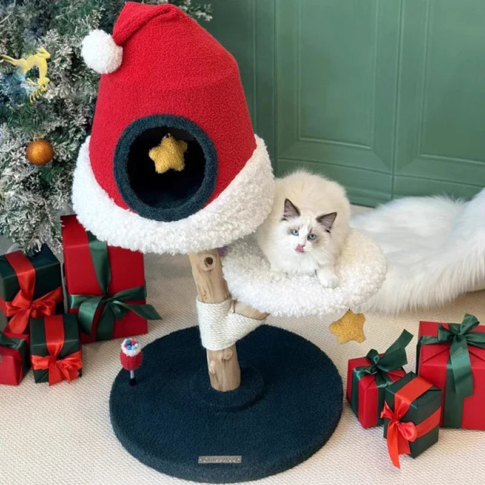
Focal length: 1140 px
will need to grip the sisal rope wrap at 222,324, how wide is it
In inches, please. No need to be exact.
5 in or so.
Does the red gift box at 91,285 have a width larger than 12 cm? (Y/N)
Y
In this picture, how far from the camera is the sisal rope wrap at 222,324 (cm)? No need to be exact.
It's roughly 236 cm from the lens.
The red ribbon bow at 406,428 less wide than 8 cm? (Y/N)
N
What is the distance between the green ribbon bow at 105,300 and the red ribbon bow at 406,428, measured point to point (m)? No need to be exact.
About 0.80 m, straight-line.
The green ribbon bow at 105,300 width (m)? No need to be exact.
About 0.18 m.
